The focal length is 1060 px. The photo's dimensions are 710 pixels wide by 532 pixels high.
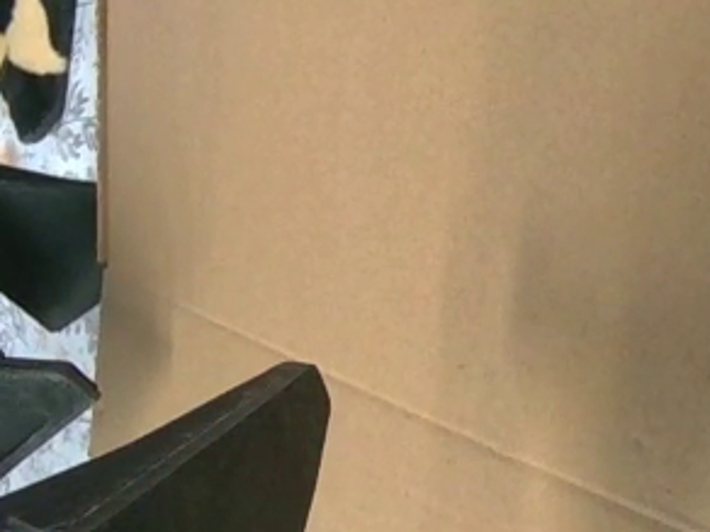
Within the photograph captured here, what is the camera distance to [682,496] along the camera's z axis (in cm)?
14.5

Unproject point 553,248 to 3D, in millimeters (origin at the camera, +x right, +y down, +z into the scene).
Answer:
(31, -3, 165)

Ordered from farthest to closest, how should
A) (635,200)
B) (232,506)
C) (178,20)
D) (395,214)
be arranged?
(178,20), (395,214), (635,200), (232,506)

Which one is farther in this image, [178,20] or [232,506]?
[178,20]

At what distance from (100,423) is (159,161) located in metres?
0.09

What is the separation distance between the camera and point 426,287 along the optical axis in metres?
0.19

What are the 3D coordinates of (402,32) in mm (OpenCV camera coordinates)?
(9, -42, 195)

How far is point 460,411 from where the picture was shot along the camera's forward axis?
18.8 centimetres

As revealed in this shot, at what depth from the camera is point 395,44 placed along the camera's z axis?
197 mm

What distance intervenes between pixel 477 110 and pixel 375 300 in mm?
48

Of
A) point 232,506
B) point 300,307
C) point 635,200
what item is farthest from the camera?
point 300,307

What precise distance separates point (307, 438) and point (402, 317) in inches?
2.24

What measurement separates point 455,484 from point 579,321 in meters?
0.05

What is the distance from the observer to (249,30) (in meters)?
0.25

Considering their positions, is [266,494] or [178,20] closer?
[266,494]

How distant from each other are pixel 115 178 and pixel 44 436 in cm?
7.3

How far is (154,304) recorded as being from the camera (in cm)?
30.1

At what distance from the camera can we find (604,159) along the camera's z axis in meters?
0.15

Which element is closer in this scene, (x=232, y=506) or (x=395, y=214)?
(x=232, y=506)

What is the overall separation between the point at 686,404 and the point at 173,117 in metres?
0.18

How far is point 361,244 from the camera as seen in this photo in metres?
0.21

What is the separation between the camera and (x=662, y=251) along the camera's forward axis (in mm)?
145

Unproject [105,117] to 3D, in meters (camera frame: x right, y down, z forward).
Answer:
(-0.068, -0.042, 0.325)
